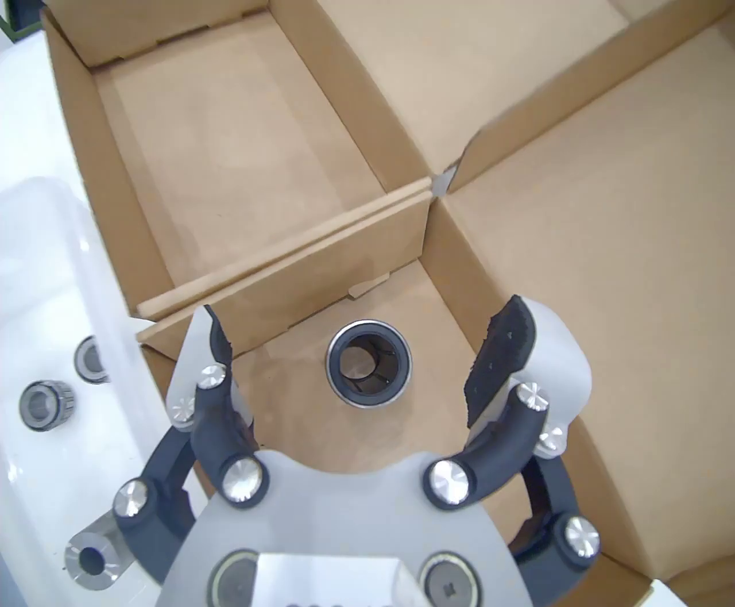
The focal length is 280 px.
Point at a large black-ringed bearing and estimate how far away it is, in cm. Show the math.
Position in the image: (386, 382)
Endpoints: (369, 319), (369, 407)
Span in the image = 407 − 319 = 88 px
Physical span ≈ 4.9 cm
Depth = focal length × physical span ÷ span in the image = 280 × 4.9 ÷ 88 = 15.6 cm
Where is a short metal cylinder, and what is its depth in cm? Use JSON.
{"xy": [98, 555], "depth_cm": 14.2}
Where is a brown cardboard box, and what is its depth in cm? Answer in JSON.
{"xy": [241, 139], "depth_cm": 24.9}
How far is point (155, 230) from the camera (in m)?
0.226
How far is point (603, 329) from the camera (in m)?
0.153
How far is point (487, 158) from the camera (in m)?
0.156
